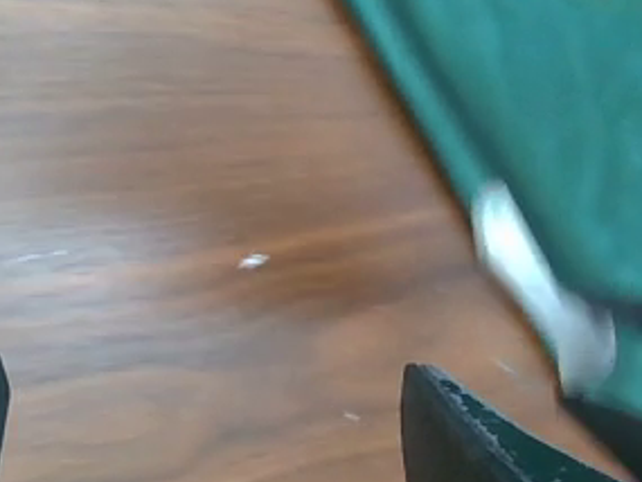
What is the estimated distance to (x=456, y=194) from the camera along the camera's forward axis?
14.54 inches

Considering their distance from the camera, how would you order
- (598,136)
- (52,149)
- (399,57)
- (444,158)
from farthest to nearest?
1. (598,136)
2. (444,158)
3. (399,57)
4. (52,149)

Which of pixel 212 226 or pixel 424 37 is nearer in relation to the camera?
pixel 212 226

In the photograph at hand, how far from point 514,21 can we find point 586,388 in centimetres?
15.0

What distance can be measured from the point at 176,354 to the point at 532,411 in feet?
0.674

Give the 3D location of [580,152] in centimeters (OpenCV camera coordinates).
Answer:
(11.7, -4.1, 41.0)

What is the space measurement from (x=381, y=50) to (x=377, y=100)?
2.0cm

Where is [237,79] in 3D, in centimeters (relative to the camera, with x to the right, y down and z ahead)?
(-2.9, -5.5, 29.8)

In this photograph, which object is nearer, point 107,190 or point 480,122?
point 107,190

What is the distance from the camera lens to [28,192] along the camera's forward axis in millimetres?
264

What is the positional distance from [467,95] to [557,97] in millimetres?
55

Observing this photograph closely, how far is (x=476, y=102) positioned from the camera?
14.28 inches

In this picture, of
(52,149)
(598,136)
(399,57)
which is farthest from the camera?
(598,136)

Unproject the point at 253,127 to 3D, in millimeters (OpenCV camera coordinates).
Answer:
(-24, -40, 306)

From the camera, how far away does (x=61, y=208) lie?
0.891 feet

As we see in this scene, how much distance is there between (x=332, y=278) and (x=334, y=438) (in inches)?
2.76

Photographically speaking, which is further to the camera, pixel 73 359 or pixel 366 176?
pixel 366 176

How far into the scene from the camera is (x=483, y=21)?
355mm

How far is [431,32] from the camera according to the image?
13.37 inches

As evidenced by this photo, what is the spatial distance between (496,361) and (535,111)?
115 millimetres

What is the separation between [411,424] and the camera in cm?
14.1

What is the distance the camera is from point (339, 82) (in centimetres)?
32.3

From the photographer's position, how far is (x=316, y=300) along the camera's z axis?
0.341 meters
